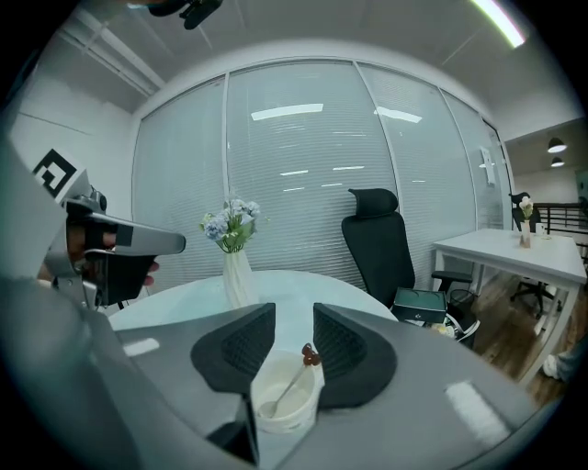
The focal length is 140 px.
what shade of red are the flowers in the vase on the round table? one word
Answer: Blue
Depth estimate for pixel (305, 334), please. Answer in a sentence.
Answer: Pixel (305, 334) has a depth from the camera of 0.287 m.
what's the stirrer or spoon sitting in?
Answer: the white cup
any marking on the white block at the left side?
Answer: It has a black and white square marker like a fiducial tag.
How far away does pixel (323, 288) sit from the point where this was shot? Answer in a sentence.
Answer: The z-distance from the camera to pixel (323, 288) is 0.508 m.
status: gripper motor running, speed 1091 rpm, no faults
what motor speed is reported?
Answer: 1091 rpm
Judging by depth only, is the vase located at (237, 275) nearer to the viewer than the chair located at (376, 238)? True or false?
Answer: true
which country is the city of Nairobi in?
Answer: Nairobi is in Kenya.
